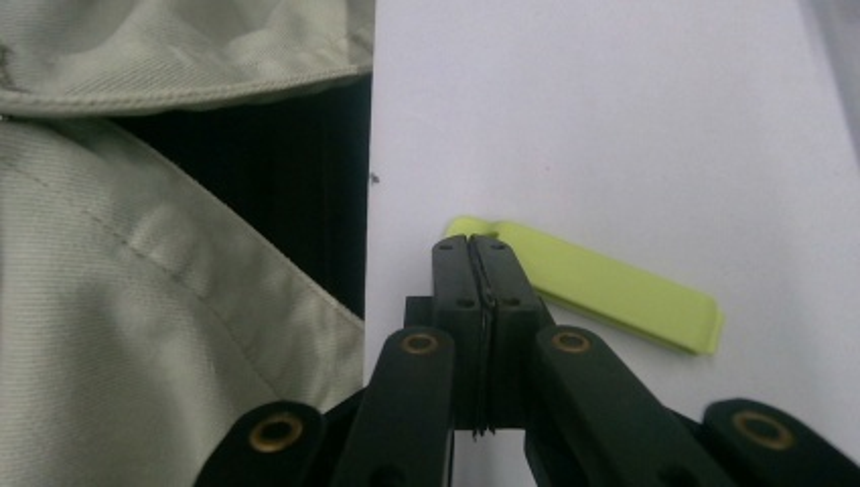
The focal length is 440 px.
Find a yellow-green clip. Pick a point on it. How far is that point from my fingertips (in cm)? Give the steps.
Where the fingertips would meet: at (464, 269), depth ~ 11.2 cm
Yellow-green clip: at (621, 295), depth ~ 10.3 cm
Forward = object depth - fingertip depth = 10.3 - 11.2 = -0.9 cm
Right of the fingertips ~ 3.6 cm
Down from the fingertips ~ 0.6 cm
Straight-line distance = sqrt(forward**2 + right**2 + down**2) = sqrt((-0.9)**2 + 3.6**2 + 0.6**2) = 3.8 cm
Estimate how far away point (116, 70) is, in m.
0.12
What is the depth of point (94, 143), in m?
0.12
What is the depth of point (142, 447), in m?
0.11
